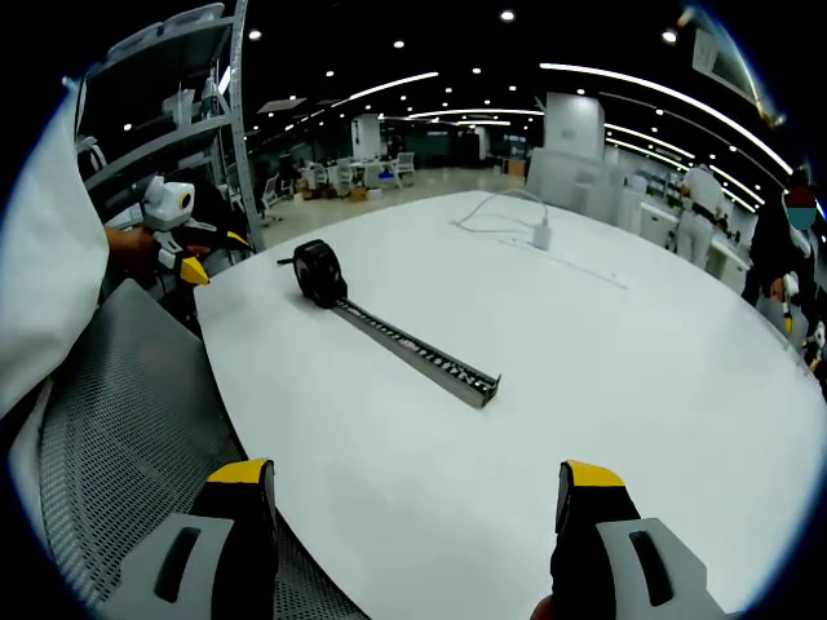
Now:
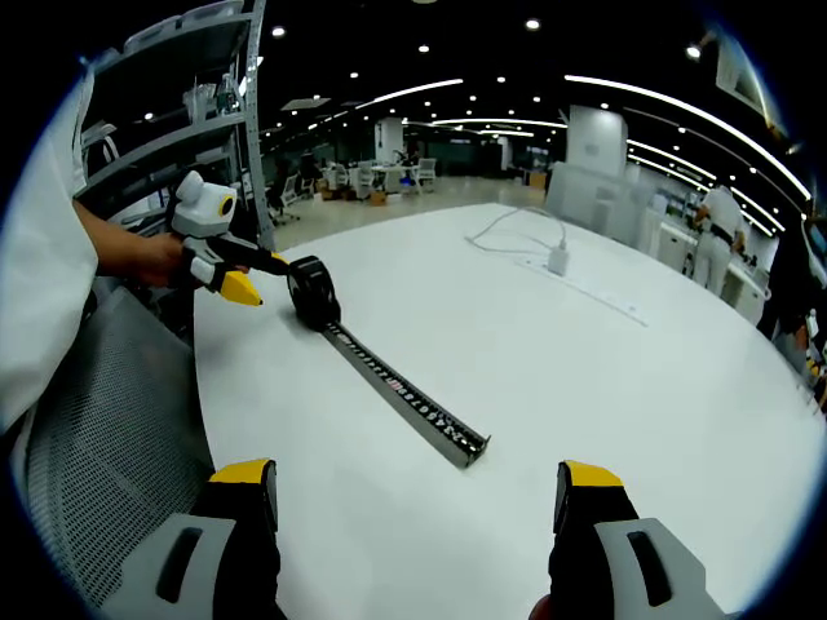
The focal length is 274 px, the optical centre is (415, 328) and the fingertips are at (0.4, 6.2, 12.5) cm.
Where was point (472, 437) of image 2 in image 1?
[484, 379]
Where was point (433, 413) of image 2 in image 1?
[446, 364]
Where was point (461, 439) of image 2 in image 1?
[475, 382]
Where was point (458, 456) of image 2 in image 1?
[473, 397]
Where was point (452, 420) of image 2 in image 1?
[464, 367]
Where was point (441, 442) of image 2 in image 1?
[456, 386]
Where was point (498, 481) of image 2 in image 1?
[508, 426]
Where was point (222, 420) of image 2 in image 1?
[241, 392]
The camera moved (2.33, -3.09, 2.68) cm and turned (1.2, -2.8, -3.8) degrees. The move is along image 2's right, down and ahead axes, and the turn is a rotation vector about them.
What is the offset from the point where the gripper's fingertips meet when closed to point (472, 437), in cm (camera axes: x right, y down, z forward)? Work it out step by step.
In image 1: (484, 379)
Lens distortion: too large to triangulate
Depth ≈ 19.9 cm
Right of the camera ≈ 4.4 cm
Down from the camera ≈ 8.5 cm
From the fingertips = (right, down, depth) − fingertips = (4.4, 8.5, 19.9) − (0.4, 6.2, 12.5) = (4.0, 2.3, 7.4) cm
If I closed now, would that point be between the fingertips? no
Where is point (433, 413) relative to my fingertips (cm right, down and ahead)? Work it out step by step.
In image 1: (446, 364)
Lens distortion: too large to triangulate
Depth ≈ 22.1 cm
Right of the camera ≈ 1.5 cm
Down from the camera ≈ 7.1 cm
From the fingertips = (right, down, depth) − fingertips = (1.5, 7.1, 22.1) − (0.4, 6.2, 12.5) = (1.1, 0.9, 9.6) cm
If I closed now, would that point be between the fingertips? no
